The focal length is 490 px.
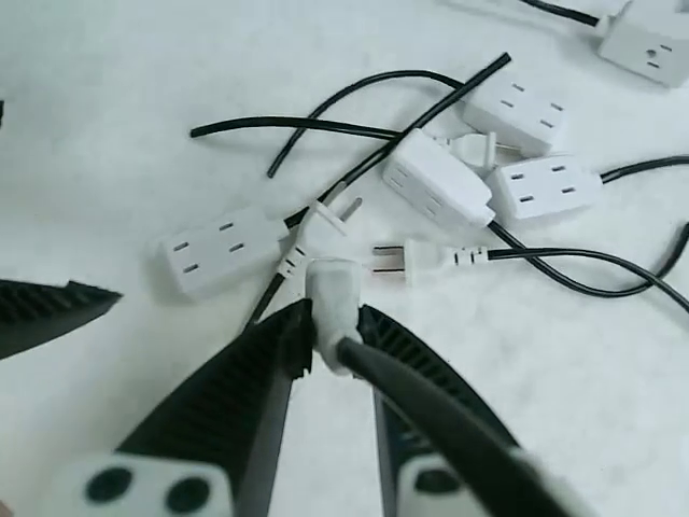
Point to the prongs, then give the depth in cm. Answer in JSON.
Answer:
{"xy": [351, 207], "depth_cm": 24.6}

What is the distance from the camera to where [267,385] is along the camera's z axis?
10.1cm

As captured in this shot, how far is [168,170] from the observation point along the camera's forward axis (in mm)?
268

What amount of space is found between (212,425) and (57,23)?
1.058 feet

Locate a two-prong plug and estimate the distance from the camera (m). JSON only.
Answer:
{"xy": [332, 289], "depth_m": 0.132}

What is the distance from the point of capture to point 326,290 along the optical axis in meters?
0.132

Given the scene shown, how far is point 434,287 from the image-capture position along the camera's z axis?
0.236 meters

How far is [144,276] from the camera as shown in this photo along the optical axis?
0.244 metres

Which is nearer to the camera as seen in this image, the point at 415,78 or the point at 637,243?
the point at 637,243

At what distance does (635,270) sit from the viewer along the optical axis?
0.228m

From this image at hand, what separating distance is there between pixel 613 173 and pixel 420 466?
0.739ft

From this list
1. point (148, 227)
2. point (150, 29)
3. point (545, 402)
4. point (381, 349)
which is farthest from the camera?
point (150, 29)

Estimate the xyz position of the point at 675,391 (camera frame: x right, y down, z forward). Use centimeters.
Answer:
(15.0, 6.2, 21.7)

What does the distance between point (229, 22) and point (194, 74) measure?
0.043 meters

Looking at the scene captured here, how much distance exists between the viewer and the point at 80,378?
22.6cm

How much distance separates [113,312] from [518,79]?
0.232 m

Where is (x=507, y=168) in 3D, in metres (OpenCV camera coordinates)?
(0.079, -0.039, 0.229)

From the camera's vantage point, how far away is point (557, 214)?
0.230 m

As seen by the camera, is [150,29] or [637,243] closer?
[637,243]
